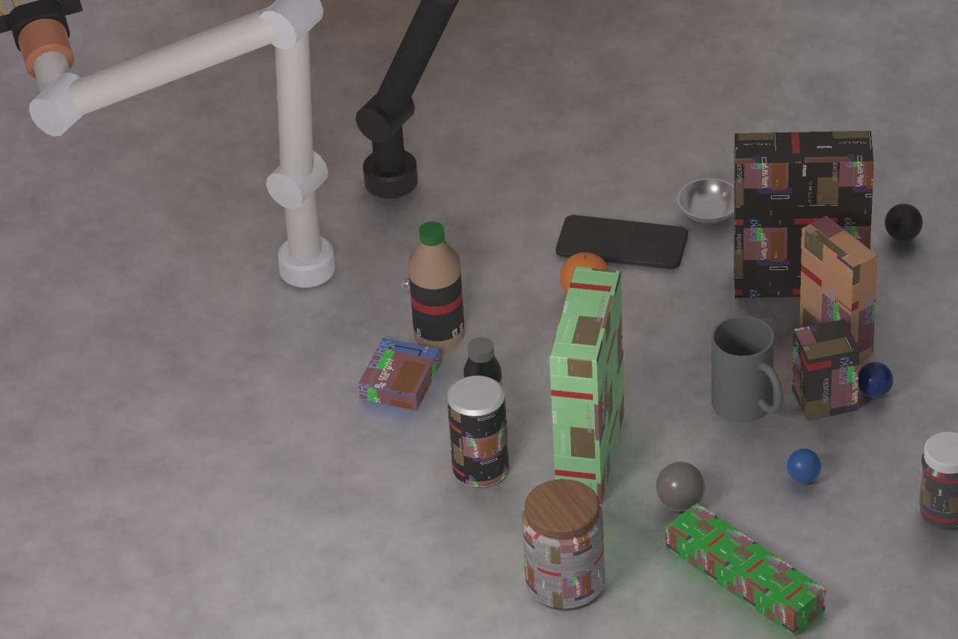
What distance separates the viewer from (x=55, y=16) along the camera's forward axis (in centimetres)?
385.6

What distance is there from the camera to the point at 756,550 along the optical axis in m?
3.592

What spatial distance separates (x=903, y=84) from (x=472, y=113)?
0.568 meters

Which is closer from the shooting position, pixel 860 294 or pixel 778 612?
pixel 778 612

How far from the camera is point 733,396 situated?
377.2 centimetres

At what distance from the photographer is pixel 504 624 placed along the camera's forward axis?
3.576m

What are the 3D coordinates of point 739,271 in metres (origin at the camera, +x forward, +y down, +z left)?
(3.932, -0.058, -0.316)

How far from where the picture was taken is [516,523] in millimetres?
3692

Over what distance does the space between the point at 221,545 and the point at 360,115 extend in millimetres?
654

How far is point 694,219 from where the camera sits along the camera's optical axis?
405.1 cm

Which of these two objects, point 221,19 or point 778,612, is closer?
point 778,612

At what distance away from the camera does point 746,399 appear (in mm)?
3772

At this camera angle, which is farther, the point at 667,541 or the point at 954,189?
the point at 954,189

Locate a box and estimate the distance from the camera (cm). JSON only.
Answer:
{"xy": [745, 569], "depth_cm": 357.2}

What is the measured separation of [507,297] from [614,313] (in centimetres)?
35.1

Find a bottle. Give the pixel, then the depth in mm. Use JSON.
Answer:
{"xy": [435, 290], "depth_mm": 3852}

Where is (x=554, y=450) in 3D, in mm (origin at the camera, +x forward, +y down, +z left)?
(3664, 148, -86)

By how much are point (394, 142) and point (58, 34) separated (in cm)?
48.0

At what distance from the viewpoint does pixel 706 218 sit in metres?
4.039
